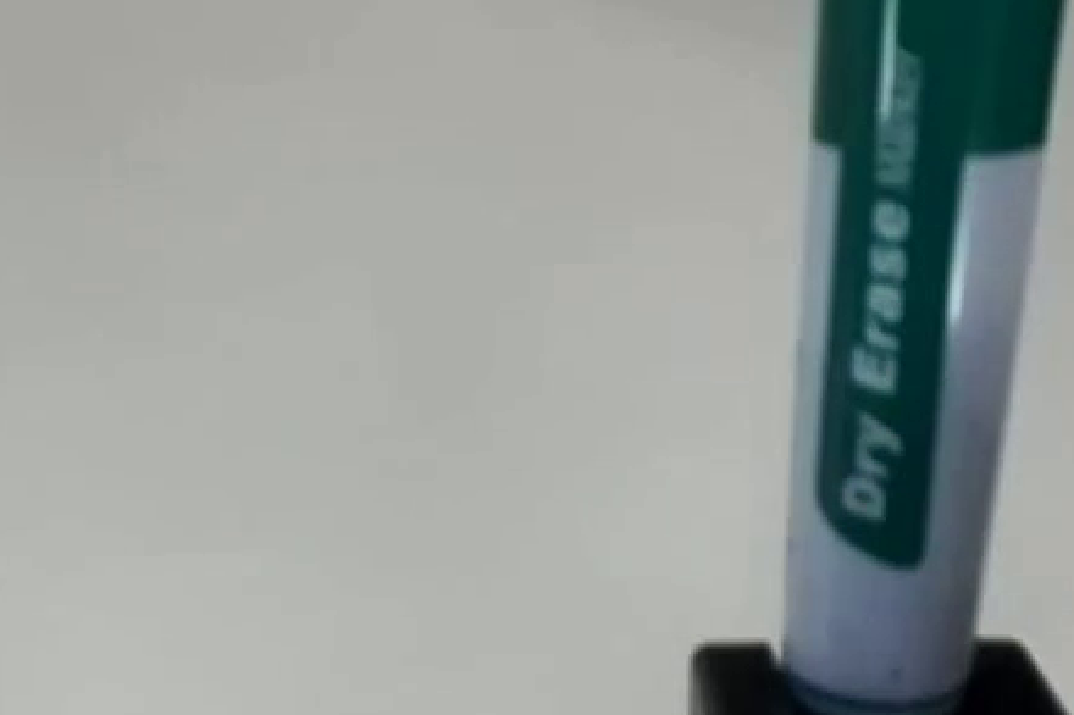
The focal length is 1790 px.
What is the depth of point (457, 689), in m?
0.48
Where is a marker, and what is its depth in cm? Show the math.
Position in the image: (923, 240)
Edges: (803, 259), (1023, 290)
Apparent size = √((1023 − 803)² + (290 − 259)²) = 222 px
Actual size ≈ 1.7 cm
Depth = focal length × actual size ÷ apparent size = 1790 × 1.7 ÷ 222 = 13.7 cm
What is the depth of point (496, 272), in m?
0.49
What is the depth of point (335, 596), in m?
0.47
